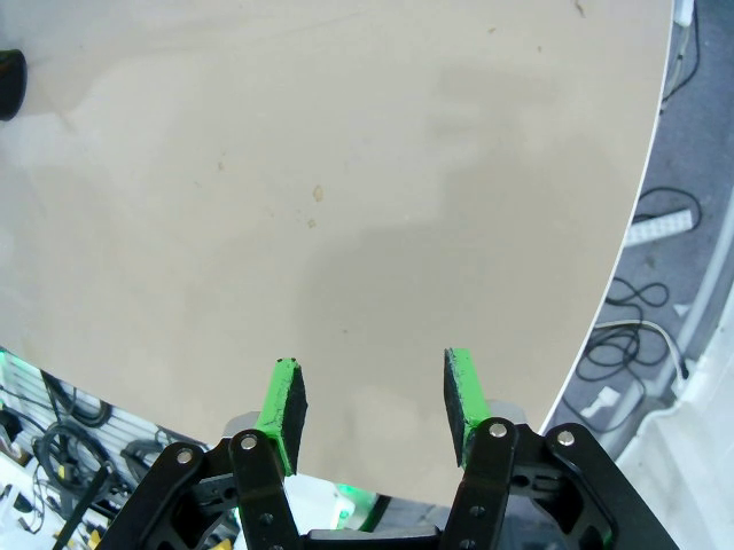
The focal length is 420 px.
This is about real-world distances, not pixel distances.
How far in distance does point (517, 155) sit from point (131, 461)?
31.09 inches

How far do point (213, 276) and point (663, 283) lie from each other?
4.401 feet

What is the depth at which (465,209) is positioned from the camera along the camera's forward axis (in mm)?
274

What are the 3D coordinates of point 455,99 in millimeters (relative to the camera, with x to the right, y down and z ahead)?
(57, -119, 248)

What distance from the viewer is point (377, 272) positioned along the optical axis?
301 millimetres

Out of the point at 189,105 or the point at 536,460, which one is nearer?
the point at 536,460

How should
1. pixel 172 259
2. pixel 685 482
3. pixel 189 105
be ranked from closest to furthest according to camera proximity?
1. pixel 189 105
2. pixel 172 259
3. pixel 685 482

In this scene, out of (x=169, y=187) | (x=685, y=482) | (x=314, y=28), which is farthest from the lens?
(x=685, y=482)

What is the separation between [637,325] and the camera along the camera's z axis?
1.18m

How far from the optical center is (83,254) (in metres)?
0.34

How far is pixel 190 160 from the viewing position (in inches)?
11.36

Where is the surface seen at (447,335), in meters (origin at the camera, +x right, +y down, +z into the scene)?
(0.061, 0.040, 0.312)

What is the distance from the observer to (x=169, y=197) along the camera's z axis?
0.991 feet

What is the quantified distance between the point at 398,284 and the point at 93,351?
340mm

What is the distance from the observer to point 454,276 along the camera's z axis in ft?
0.96

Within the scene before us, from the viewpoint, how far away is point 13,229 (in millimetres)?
345

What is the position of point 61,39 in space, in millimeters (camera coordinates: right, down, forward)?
(-284, -226, 260)

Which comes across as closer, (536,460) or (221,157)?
(536,460)

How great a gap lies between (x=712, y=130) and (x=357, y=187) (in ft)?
4.36

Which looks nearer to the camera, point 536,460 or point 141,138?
point 536,460

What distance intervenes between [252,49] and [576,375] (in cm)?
137.7

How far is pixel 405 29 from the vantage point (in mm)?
234

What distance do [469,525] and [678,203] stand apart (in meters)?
1.37
